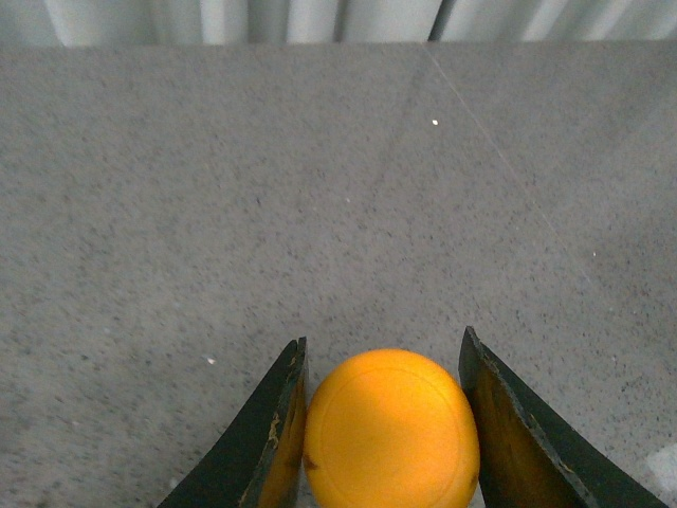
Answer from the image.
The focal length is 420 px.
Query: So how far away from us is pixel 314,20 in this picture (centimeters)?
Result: Depth: 41.3 cm.
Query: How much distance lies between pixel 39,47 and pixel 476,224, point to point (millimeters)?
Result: Close to 391 mm.
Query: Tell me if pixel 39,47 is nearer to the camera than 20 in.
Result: yes
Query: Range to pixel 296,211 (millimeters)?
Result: 302 mm.
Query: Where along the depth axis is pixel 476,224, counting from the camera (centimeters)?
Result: The depth is 32.7 cm.
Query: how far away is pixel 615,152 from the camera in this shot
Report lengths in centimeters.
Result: Estimated at 42.5 cm.
